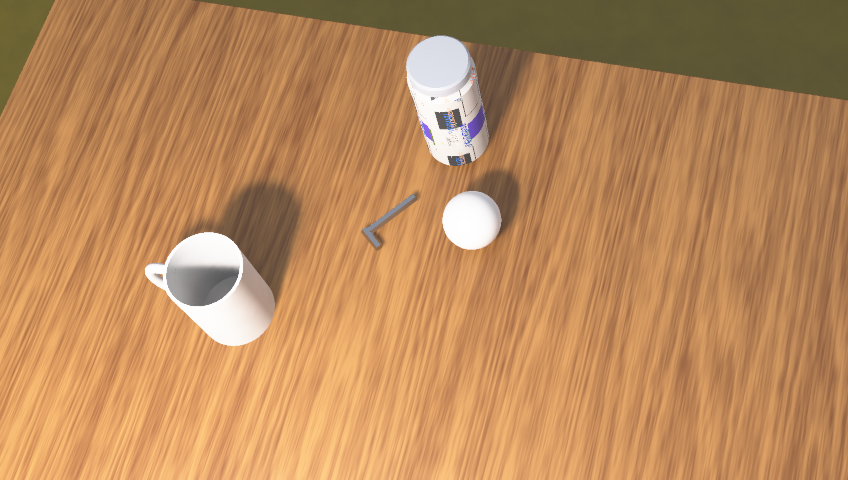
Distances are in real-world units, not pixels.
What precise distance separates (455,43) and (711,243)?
1.011 feet

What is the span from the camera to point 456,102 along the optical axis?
1.004 m

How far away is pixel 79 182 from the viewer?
1.182 metres

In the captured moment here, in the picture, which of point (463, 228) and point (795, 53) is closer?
point (463, 228)

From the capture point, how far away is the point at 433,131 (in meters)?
1.056

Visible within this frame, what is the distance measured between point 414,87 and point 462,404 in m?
0.296

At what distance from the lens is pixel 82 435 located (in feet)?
3.493

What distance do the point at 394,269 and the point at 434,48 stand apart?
223 millimetres

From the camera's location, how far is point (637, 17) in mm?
2015

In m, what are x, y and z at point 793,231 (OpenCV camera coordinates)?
(0.349, -0.008, 1.037)

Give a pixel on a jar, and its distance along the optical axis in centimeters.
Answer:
[448,100], 99.9 centimeters

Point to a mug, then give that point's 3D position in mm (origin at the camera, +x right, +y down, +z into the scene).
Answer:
(210, 280), at (-212, 40, 1089)

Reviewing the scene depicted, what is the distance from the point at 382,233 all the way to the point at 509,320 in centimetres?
15.9

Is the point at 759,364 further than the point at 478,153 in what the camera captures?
No

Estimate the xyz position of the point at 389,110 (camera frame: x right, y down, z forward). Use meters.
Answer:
(-0.036, -0.137, 1.158)

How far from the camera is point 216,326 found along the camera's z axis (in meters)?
1.025

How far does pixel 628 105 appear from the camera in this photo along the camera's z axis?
3.664 feet

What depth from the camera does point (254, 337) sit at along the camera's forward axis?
107.3cm

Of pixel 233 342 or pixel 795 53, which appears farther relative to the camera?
pixel 795 53
